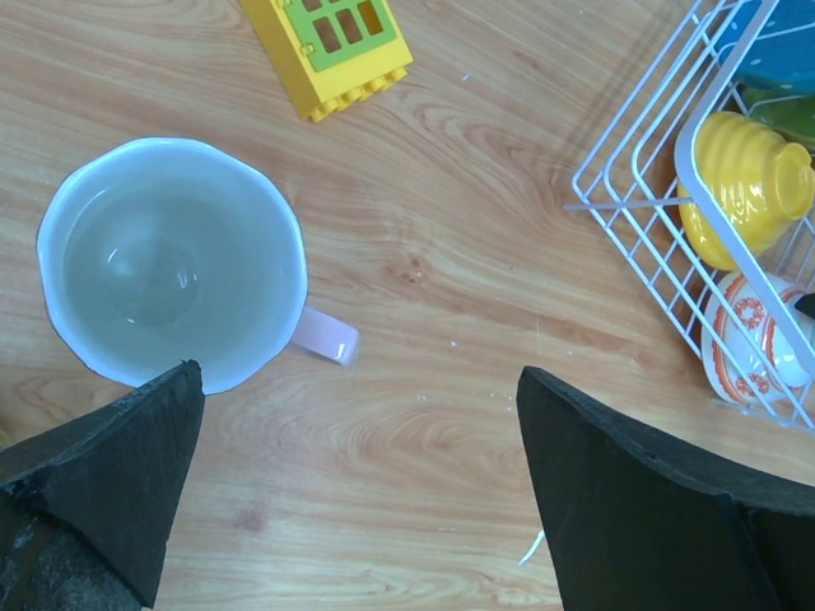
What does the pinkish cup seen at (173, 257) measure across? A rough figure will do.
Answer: 80 mm
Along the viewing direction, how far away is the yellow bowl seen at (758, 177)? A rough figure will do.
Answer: 388 mm
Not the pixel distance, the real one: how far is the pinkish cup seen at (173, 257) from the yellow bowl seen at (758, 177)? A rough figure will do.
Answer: 399 mm
